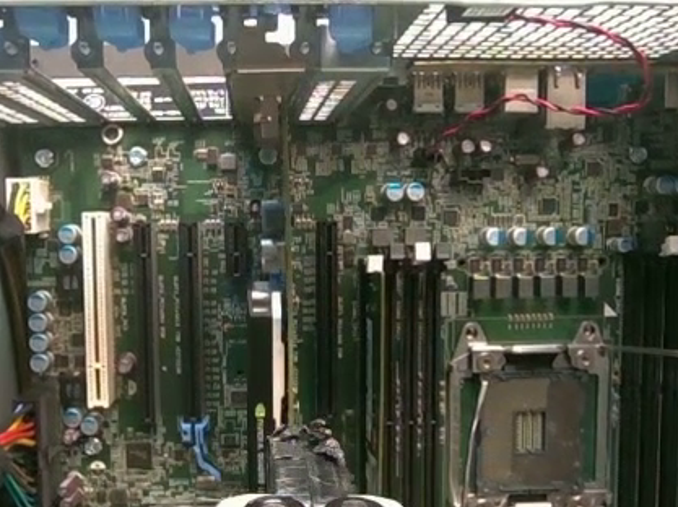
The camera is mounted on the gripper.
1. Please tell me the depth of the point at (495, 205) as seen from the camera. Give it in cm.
Its depth is about 30.3 centimetres.
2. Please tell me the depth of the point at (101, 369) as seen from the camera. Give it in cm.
Its depth is about 26.9 centimetres.
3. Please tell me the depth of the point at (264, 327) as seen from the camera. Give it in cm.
Its depth is about 22.2 centimetres.
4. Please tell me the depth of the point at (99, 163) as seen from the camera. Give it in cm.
Its depth is about 27.8 centimetres.
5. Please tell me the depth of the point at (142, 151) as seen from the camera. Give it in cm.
Its depth is about 27.9 centimetres.
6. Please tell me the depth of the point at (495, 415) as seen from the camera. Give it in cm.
Its depth is about 30.6 centimetres.
